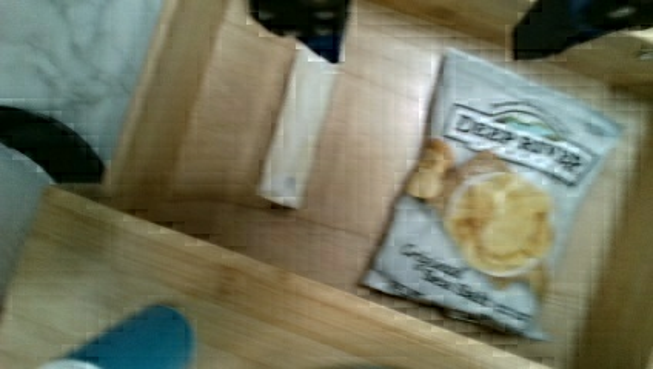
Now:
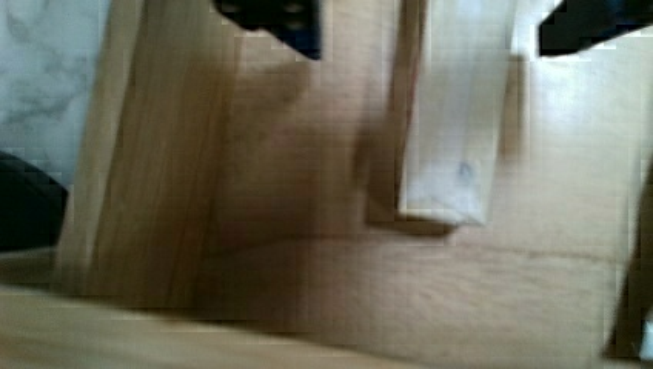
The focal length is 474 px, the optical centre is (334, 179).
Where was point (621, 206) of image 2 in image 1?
[380, 211]
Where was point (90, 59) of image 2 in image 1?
[116, 76]
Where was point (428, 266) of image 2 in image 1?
[278, 225]
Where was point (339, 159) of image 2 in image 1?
[242, 161]
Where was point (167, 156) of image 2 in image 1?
[148, 151]
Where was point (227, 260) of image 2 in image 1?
[174, 204]
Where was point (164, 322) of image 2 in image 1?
[134, 218]
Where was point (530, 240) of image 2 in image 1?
[331, 220]
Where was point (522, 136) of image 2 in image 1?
[338, 166]
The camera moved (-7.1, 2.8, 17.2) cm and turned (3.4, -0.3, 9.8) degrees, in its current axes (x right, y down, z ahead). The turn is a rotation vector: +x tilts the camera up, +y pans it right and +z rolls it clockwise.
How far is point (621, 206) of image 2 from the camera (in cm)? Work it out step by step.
Same point in image 1: (380, 211)
Lens distortion: small
With the camera's turn undone = (380, 211) rotated by (-3.4, 0.3, -9.8) degrees = (390, 231)
Parallax in x = 390 - 621 = -231 px
Pixels from centre = 390 - 334 = 56 px
Depth = (focal length × move right - pixels from centre × move ahead) / parallax = (474 × (-7.1) - 56 × 17.2) / (-231) = (-3365.4 - 963.2) / (-231) = -4328.6 / (-231) = 18.7 cm
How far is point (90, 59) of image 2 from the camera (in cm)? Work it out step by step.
Same point in image 1: (116, 76)
Lens distortion: small
With the camera's turn undone = (116, 76) rotated by (-3.4, 0.3, -9.8) degrees = (109, 143)
Parallax in y = 143 - 59 = 84 px
Pixels from centre = 143 - 179 = -36 px
Depth = (focal length × move down - pixels from centre × move ahead) / parallax = (474 × 2.8 - (-36) × 17.2) / 84 = (1327.2 - (-619.2)) / 84 = 1946.4 / 84 = 23.2 cm
